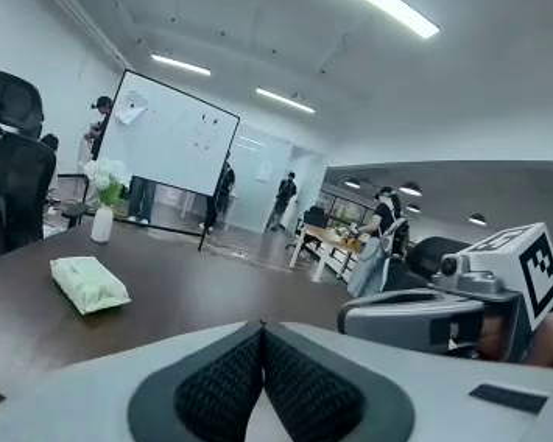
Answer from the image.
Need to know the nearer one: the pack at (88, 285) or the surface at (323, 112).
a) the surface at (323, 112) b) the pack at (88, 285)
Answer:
b) the pack at (88, 285)
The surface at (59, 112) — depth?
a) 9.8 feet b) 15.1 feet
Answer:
a) 9.8 feet
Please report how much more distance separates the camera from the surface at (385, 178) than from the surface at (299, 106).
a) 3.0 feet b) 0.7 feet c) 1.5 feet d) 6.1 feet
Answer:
a) 3.0 feet
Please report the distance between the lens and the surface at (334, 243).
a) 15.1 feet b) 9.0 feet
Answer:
b) 9.0 feet
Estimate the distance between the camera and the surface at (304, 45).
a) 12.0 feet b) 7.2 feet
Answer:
a) 12.0 feet
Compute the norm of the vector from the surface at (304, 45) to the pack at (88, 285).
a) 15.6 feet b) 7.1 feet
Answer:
a) 15.6 feet
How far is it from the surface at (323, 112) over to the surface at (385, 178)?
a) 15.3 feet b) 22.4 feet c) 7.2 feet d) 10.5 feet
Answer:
c) 7.2 feet
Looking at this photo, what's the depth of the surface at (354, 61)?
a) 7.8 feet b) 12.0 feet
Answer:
b) 12.0 feet
